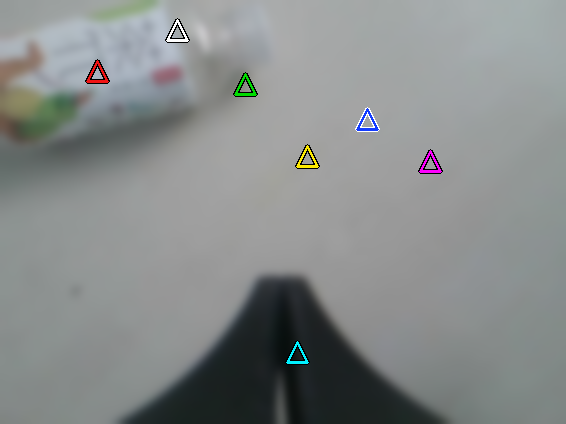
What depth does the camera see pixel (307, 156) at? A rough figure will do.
12 inches.

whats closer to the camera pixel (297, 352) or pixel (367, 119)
Pixel (297, 352).

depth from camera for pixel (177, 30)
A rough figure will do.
10 inches.

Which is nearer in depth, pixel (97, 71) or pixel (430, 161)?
Pixel (97, 71).

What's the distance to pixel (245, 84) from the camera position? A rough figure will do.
12 inches.

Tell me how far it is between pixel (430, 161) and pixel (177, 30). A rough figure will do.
8 inches.

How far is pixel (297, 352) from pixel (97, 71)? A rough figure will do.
9 inches.

